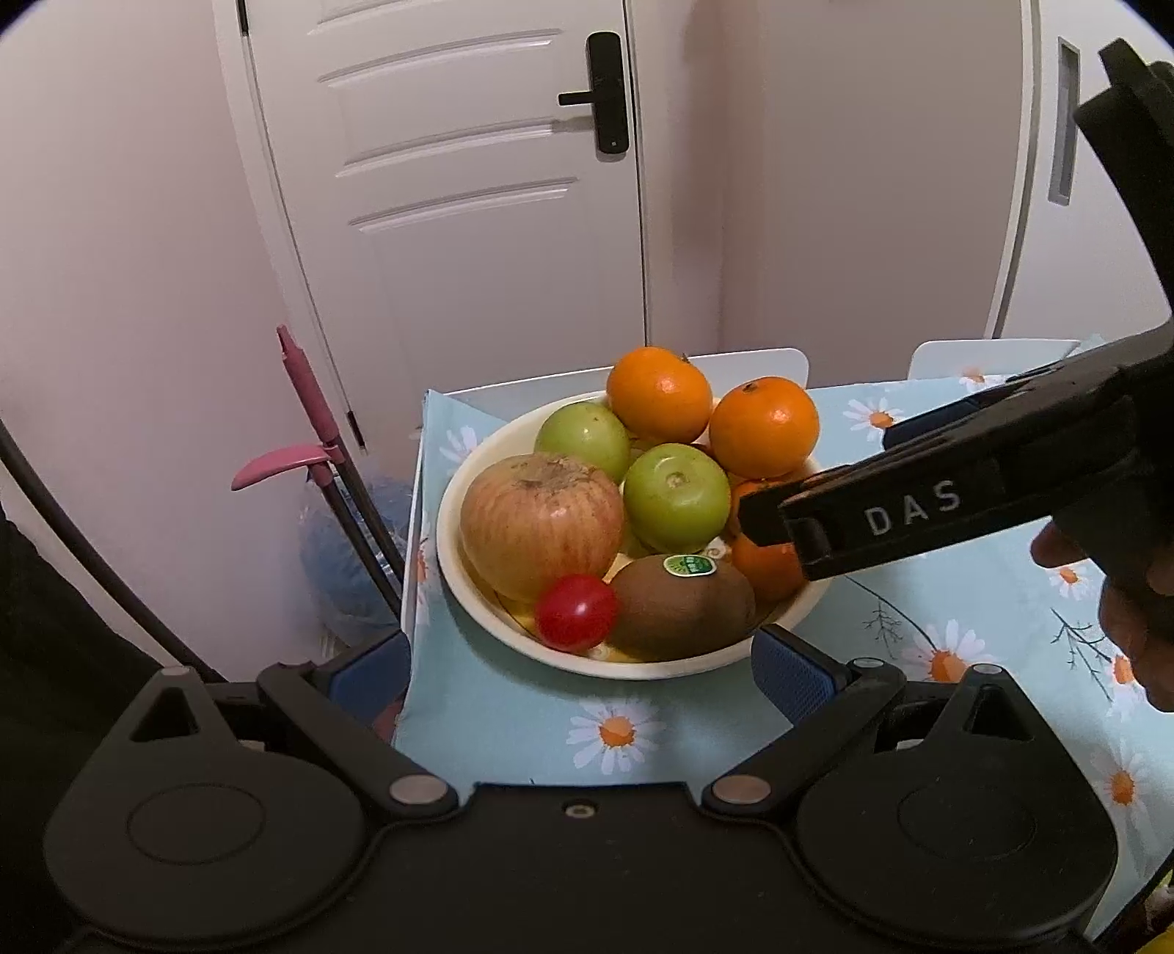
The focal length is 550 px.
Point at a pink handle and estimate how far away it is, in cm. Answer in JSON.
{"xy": [303, 455], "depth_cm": 45.5}
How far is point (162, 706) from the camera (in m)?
0.071
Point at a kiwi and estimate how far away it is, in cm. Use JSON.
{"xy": [670, 617], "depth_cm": 21.0}
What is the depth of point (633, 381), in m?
0.282
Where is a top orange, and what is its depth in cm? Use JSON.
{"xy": [662, 398], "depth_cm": 27.8}
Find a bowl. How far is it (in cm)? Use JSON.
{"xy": [495, 614], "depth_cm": 23.5}
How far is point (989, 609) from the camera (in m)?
0.230
